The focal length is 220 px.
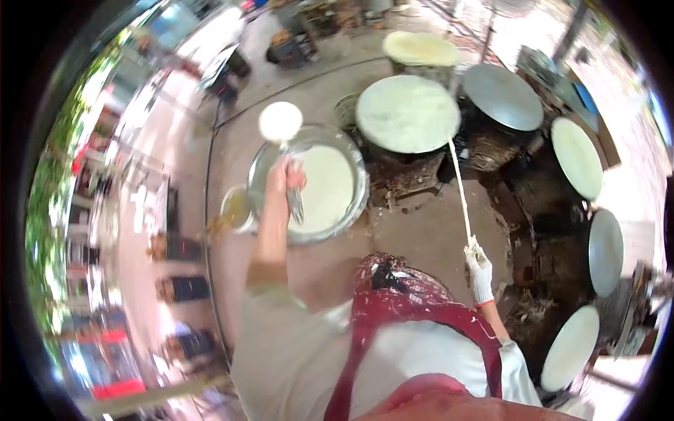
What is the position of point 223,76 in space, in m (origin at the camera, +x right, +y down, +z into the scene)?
(-1.755, -2.010, 2.030)

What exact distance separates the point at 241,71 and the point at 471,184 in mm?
2657

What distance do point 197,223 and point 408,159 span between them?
6.750 ft

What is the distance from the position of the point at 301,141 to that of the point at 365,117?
0.339 metres

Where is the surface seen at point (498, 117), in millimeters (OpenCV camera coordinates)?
(600, -437, 652)

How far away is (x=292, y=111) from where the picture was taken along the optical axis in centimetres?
48.0

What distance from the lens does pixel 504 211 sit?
1249 millimetres

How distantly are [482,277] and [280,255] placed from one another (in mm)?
459

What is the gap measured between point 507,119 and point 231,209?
1.397 m

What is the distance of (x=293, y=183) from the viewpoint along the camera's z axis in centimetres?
37.6

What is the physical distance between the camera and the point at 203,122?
6.345 feet

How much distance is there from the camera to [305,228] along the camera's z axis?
89.3 cm

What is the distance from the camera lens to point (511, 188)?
104.1 centimetres

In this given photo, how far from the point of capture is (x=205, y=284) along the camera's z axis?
155.8 centimetres

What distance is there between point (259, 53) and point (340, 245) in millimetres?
2349

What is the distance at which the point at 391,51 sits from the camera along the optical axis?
787 millimetres

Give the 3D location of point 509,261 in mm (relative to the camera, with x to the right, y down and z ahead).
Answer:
(1120, 264, 1221)

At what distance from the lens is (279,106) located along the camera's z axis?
1.559ft
